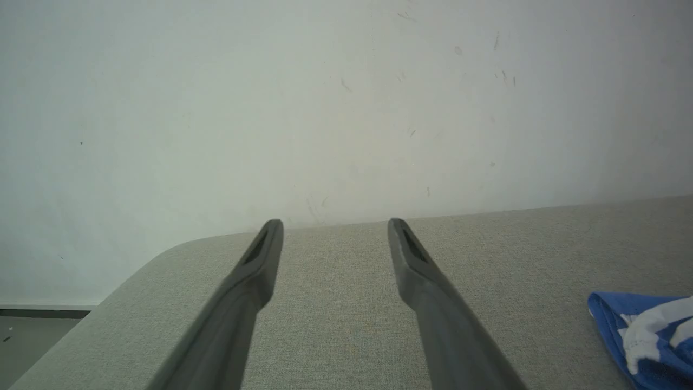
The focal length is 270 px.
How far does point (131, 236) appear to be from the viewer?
68.8cm

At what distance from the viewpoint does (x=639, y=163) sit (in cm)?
48.2

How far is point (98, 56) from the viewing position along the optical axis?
0.503 meters

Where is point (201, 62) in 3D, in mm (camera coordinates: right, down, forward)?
(-271, -236, 491)

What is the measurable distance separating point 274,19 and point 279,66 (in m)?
0.076

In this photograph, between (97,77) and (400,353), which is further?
(97,77)

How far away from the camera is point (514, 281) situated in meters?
0.273

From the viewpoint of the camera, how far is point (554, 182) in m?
0.514

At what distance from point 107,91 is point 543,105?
0.850 m

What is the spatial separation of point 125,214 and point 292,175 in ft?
1.520

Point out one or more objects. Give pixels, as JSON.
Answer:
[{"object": "dark floor", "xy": [32, 340]}]

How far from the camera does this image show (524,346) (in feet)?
0.684

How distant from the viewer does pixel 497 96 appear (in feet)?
1.512

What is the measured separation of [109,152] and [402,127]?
0.655m

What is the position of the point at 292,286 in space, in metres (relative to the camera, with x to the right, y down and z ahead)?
(-0.065, 0.121, 0.323)

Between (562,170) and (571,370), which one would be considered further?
(562,170)

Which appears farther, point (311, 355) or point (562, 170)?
point (562, 170)

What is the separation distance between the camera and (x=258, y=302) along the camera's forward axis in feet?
0.272
